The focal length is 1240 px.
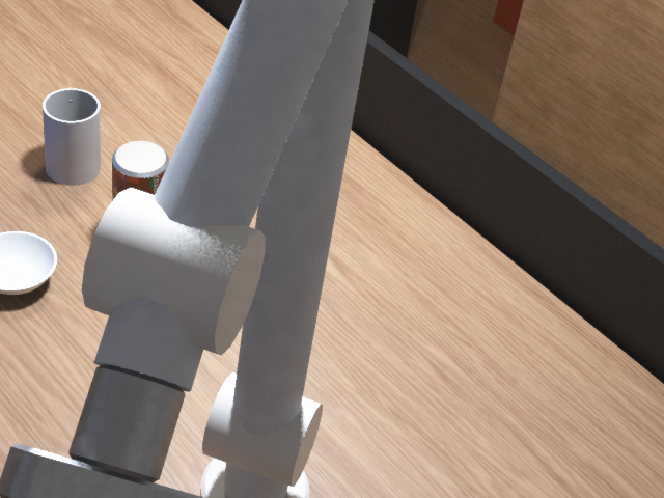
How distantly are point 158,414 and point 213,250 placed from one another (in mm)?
104

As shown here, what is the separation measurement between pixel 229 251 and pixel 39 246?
0.76 metres

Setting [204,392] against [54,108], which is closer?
[204,392]

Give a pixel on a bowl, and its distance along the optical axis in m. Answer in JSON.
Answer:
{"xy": [14, 261], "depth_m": 1.458}

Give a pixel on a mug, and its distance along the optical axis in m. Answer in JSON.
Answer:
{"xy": [72, 139], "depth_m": 1.524}

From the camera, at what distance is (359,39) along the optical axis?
2.873ft

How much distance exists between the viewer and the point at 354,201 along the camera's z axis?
5.305ft

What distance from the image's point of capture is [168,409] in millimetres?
752

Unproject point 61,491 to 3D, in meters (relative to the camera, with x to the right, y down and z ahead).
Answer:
(-0.157, 0.141, 0.720)

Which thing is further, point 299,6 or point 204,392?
point 204,392

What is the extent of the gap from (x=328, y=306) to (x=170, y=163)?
2.316ft

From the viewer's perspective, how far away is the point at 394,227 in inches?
62.59

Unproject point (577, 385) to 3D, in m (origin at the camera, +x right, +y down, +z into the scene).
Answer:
(0.282, 0.157, 1.430)

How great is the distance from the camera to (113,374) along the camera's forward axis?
2.450 ft

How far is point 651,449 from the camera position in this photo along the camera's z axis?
4.506ft

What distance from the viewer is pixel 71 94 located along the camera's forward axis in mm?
1558

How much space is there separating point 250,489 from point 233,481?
0.02m

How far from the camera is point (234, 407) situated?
1.14m
